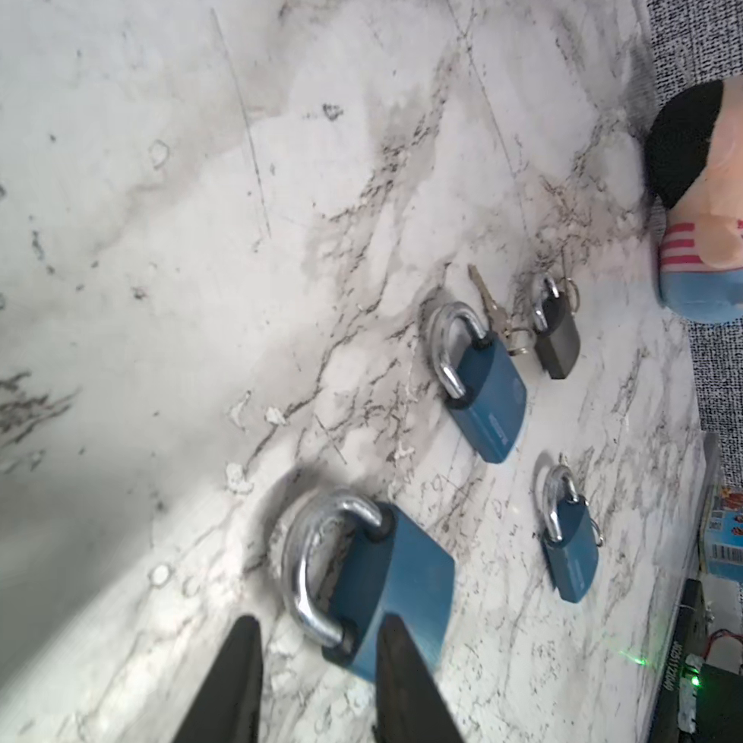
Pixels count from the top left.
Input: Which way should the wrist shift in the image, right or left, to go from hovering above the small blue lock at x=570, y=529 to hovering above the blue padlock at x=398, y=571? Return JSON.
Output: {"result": "left"}
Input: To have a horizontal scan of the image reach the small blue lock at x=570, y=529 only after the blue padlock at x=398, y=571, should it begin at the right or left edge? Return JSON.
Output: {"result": "left"}
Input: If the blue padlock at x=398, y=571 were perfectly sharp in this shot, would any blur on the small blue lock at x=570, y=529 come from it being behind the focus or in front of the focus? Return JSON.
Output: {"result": "behind the focus"}
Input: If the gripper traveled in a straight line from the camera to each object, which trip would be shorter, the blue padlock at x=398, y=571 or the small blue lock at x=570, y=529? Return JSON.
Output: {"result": "the blue padlock"}
